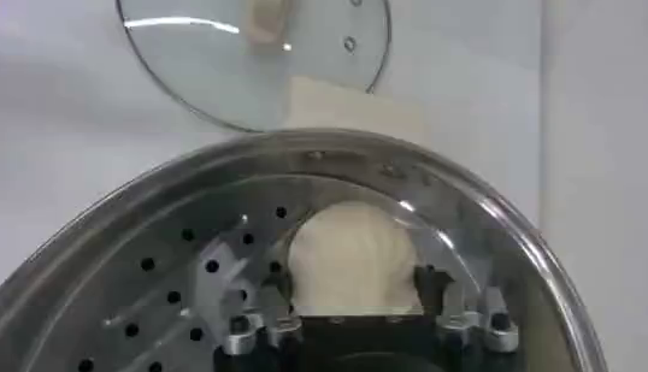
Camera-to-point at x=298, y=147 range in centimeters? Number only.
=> 17.8
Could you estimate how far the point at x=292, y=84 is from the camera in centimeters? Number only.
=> 20.7
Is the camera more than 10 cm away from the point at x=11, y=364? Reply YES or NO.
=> YES.
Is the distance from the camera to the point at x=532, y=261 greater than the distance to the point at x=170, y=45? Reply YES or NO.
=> NO.
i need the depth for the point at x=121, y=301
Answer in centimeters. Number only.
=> 20.8
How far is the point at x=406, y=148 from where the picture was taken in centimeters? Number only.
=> 19.5
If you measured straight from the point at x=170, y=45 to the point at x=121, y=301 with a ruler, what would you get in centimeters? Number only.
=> 27.2
